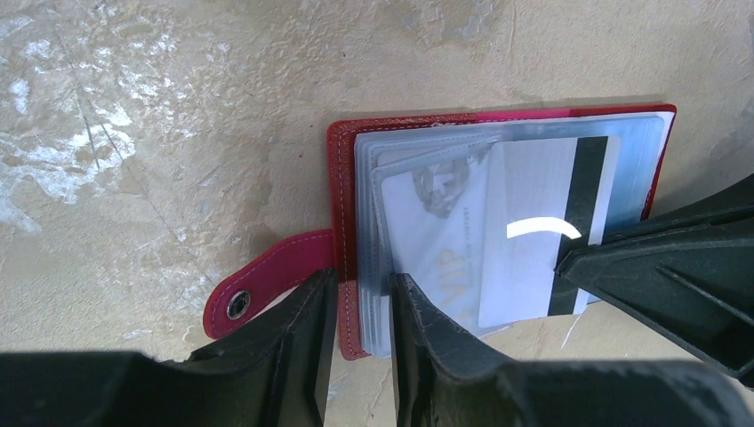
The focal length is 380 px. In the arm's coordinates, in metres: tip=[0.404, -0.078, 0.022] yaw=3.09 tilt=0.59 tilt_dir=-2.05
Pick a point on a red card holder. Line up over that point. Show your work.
Red card holder: at (312, 251)
Where the gripper would land: (358, 272)
Offset right in the picture ≈ -0.019 m
Offset up in the picture ≈ 0.011 m
Picture right, in the arm's axes = (cos(yaw), sin(yaw)) = (cos(3.09), sin(3.09)) = (-0.999, 0.052)
Picture up, in the arm's axes = (-sin(yaw), cos(yaw)) = (-0.052, -0.999)
Move = offset right × picture right + offset up × picture up = -0.019 × (-0.999, 0.052) + 0.011 × (-0.052, -0.999) = (0.018, -0.012) m
New position = tip + move = (0.404, -0.078) + (0.018, -0.012) = (0.422, -0.090) m
Distance to move = √(0.018² + (-0.012)²) = 0.022 m
Already lined up (within 0.02 m)? 0.022 ≥ 0.02, so no
